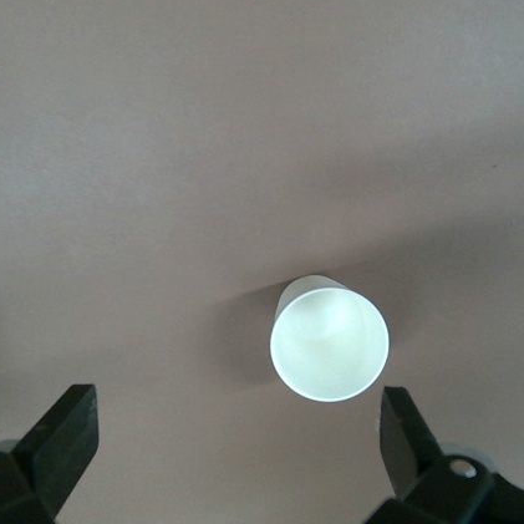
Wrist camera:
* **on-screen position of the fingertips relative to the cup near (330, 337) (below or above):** Below
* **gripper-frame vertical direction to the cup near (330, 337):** Down
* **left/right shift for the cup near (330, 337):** Right 5.9 centimetres
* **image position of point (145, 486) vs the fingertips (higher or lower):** Lower
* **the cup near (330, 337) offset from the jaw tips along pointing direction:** 22.2 centimetres
